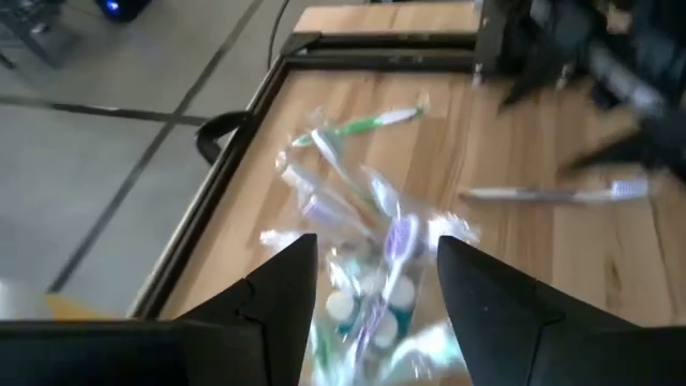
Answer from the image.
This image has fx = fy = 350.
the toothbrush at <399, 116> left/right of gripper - Right.
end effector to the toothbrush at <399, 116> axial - 40.3 cm.
